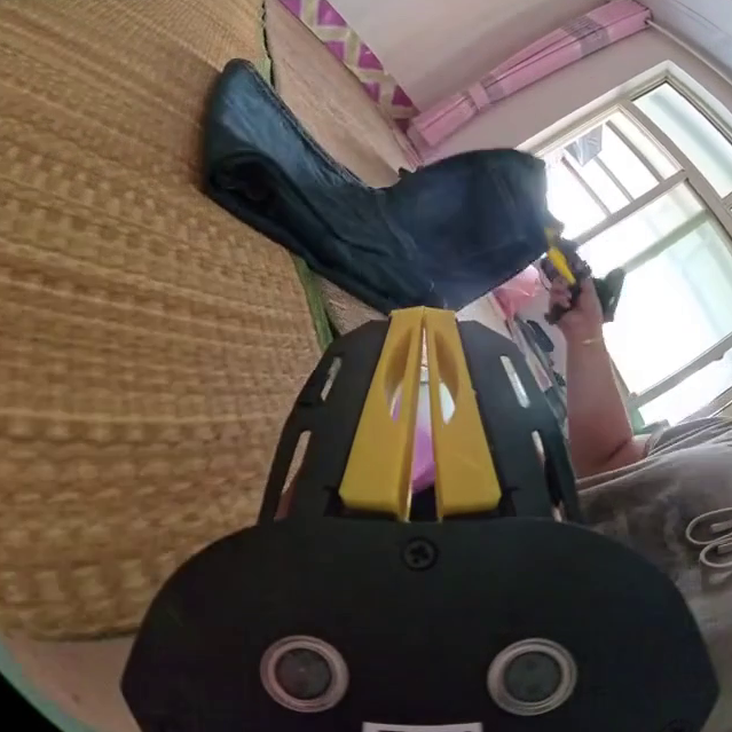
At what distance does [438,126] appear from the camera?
6.896 feet

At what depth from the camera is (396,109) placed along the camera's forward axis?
2.204 metres

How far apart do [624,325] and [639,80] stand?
6.870 feet

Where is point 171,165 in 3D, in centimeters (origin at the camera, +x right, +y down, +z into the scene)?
(-20.1, -18.0, 24.8)

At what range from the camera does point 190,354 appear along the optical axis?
0.219 m

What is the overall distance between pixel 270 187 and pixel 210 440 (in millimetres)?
276

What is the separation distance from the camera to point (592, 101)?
1.467 m

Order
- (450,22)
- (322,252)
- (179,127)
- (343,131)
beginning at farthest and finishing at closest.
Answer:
1. (450,22)
2. (343,131)
3. (322,252)
4. (179,127)

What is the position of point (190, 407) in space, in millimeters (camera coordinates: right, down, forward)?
(-118, 31, 205)

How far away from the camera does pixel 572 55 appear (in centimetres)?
140.9

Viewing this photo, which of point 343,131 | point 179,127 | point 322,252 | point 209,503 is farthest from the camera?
point 343,131

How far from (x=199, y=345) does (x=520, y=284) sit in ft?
5.736

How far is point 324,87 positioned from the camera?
92.4cm

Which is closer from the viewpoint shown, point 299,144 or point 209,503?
point 209,503

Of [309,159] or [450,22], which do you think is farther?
[450,22]

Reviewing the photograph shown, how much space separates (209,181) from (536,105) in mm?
2733

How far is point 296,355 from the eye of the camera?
309mm

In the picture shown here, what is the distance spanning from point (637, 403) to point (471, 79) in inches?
116.45

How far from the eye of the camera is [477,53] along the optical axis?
5.598 feet

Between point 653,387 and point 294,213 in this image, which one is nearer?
point 294,213

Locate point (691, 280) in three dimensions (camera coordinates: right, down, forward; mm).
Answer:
(2225, -497, 1426)

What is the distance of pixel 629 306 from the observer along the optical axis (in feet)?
5.567

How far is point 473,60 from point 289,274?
115.11 inches
